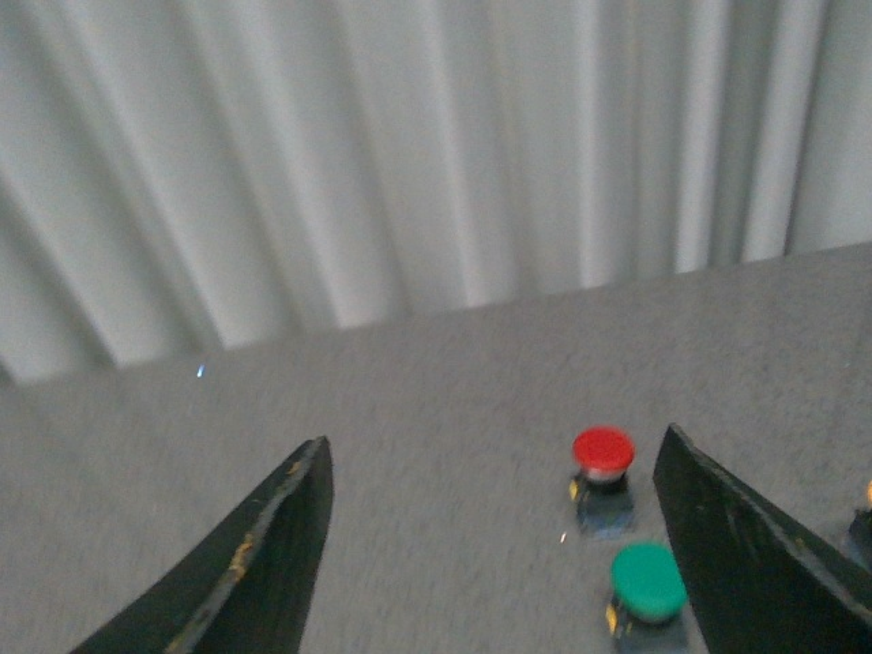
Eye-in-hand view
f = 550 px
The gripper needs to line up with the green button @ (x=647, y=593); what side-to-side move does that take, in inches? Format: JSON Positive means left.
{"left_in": -3.7}
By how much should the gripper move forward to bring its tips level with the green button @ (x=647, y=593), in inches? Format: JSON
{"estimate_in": 3.4}
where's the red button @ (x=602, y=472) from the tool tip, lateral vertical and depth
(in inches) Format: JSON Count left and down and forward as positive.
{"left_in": -3.7, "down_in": 6.8, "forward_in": 6.6}
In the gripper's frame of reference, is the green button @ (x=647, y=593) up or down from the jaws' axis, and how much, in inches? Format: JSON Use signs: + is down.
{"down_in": 6.9}
